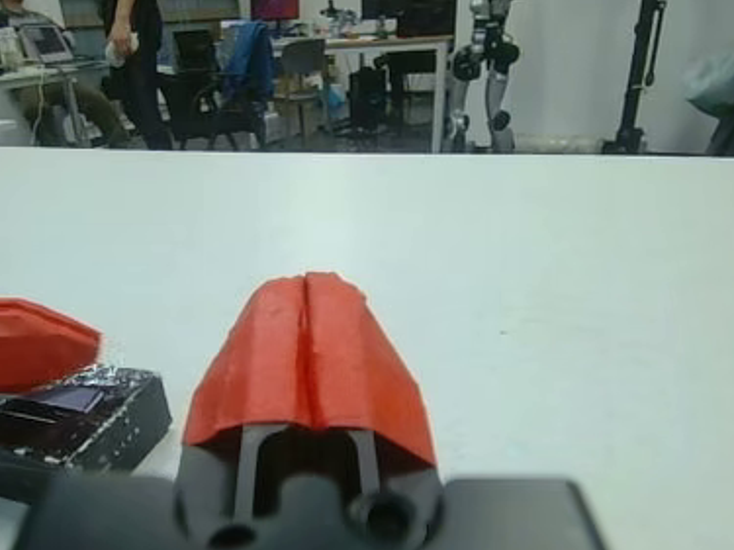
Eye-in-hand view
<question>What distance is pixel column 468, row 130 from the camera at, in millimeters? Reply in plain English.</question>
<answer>The camera sees pixel column 468, row 130 at a depth of 2319 mm.</answer>
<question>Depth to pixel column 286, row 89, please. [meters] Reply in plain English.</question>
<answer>The range from the camera to pixel column 286, row 89 is 2.643 m.</answer>
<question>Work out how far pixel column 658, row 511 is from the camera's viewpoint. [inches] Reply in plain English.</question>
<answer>In camera coordinates, pixel column 658, row 511 has a depth of 7.5 in.</answer>
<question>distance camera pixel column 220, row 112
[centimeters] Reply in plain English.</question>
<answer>In camera coordinates, pixel column 220, row 112 has a depth of 241.2 cm.</answer>
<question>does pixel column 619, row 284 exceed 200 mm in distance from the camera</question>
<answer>Yes.</answer>
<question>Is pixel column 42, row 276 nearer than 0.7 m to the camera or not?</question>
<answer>Yes.</answer>
